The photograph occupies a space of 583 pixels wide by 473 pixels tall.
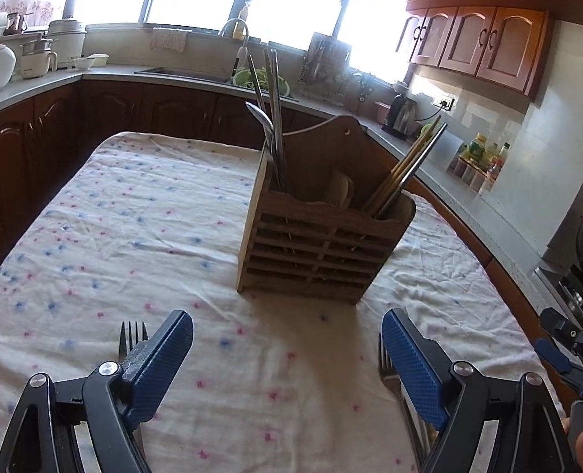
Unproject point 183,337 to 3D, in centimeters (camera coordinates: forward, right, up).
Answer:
(9.8, -4.2, -3.9)

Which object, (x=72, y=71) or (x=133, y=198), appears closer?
(x=133, y=198)

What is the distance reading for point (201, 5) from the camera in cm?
129.4

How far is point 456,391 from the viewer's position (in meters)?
0.06

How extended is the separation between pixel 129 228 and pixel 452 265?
536 millimetres

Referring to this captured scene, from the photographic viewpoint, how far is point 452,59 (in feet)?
3.26

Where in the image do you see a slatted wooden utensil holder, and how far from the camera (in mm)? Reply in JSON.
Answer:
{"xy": [321, 243], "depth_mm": 254}

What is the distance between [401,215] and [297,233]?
0.343 feet

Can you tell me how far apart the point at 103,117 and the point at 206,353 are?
131.7 cm

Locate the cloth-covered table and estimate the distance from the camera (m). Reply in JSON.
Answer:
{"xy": [140, 212], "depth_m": 0.323}

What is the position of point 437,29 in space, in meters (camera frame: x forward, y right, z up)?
(1.074, 0.823, 1.157)

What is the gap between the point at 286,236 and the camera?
0.25 m

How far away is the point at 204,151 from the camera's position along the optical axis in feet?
1.65

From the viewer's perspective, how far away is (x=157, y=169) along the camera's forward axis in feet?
1.38

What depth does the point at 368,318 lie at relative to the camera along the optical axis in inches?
11.86

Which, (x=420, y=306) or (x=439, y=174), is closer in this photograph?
(x=420, y=306)

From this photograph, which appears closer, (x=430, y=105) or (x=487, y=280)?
(x=487, y=280)

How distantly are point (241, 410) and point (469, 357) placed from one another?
293 millimetres

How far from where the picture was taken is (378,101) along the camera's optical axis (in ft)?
5.21
